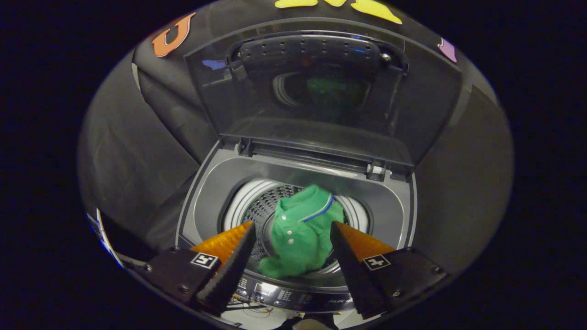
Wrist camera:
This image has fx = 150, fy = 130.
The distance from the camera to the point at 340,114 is 17.5 cm.
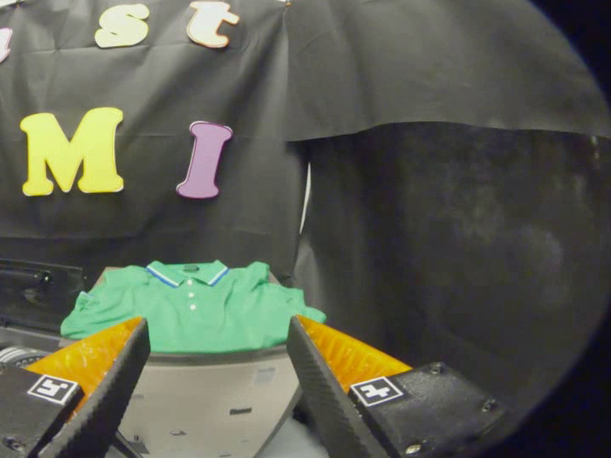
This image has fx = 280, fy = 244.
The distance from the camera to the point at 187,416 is 34.4 cm.
